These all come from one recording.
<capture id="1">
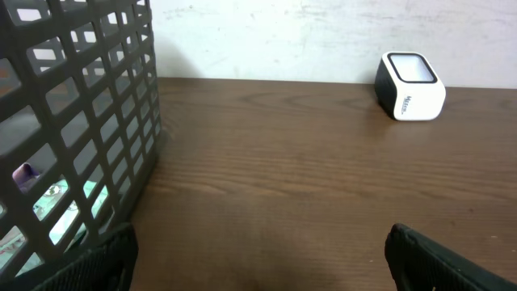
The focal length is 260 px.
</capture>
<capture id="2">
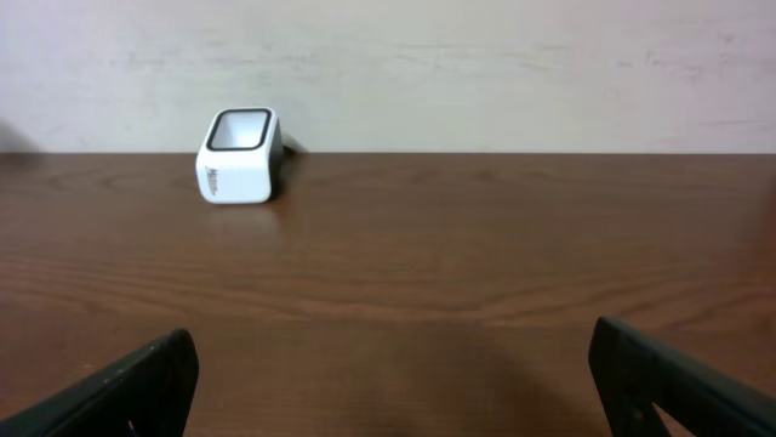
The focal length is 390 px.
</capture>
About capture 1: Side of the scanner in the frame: right.
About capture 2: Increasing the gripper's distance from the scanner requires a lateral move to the right.
